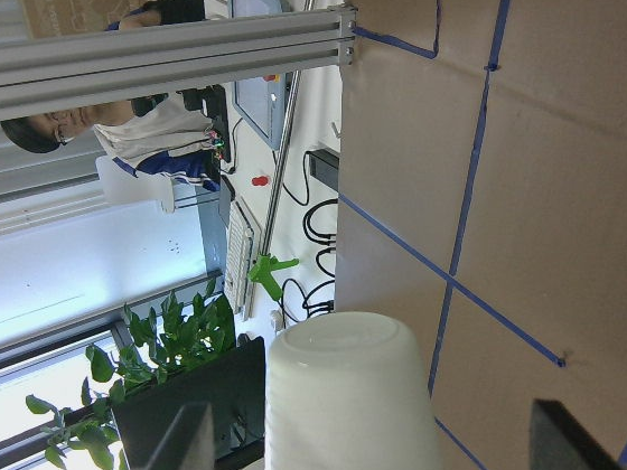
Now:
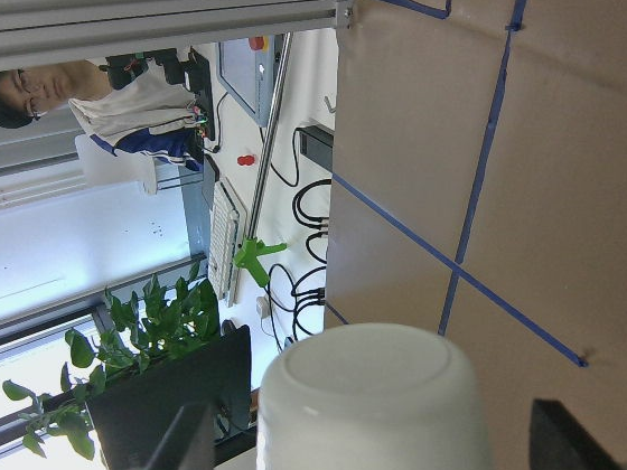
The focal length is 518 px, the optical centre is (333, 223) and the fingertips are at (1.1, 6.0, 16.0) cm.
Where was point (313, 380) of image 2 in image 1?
[305, 345]
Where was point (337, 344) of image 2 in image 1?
[325, 324]
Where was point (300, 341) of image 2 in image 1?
[298, 325]
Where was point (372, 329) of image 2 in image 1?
[351, 315]
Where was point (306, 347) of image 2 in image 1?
[301, 327]
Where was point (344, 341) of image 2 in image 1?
[330, 323]
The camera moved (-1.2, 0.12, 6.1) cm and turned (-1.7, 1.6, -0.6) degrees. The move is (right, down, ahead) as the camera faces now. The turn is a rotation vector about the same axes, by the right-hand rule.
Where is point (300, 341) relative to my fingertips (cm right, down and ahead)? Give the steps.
In image 1: (298, 325)
Lens distortion: small
Without the rotation = (298, 325) rotated by (1.7, -1.6, 0.6) degrees = (283, 309)
Shift in y = 309 - 341 = -32 px
Pixels from centre = 309 - 223 = 86 px
Depth = (focal length * move down - pixels from centre * move ahead) / shift = (518 * 0.12 - 86 * 6.1) / (-32) = (62.16 - 524.6) / (-32) = -462.44 / (-32) = 14.5 cm
Right of the camera = (x - centre x) * depth / focal length = (300 - 333) * 14.5 / 518 = -0.9 cm
Down from the camera = (y - centre y) * depth / focal length = (341 - 223) * 14.5 / 518 = 3.3 cm
Offset = (right, down, depth) - fingertips = (-0.9, 3.3, 14.5) - (1.1, 6.0, 16.0) = (-2.0, -2.7, -1.5) cm
Between the fingers? no
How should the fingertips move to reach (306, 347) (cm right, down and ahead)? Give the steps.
In image 1: (301, 327)
Lens distortion: small
Without the rotation = (301, 327) rotated by (1.7, -1.6, 0.6) degrees = (286, 311)
Shift in y = 311 - 347 = -36 px
Pixels from centre = 311 - 223 = 88 px
Depth = (focal length * move down - pixels from centre * move ahead) / shift = (518 * 0.12 - 88 * 6.1) / (-36) = (62.16 - 536.8) / (-36) = -474.64 / (-36) = 13.2 cm
Right of the camera = (x - centre x) * depth / focal length = (306 - 333) * 13.2 / 518 = -0.7 cm
Down from the camera = (y - centre y) * depth / focal length = (347 - 223) * 13.2 / 518 = 3.2 cm
Offset = (right, down, depth) - fingertips = (-0.7, 3.2, 13.2) - (1.1, 6.0, 16.0) = (-1.8, -2.8, -2.8) cm
Between the fingers? no
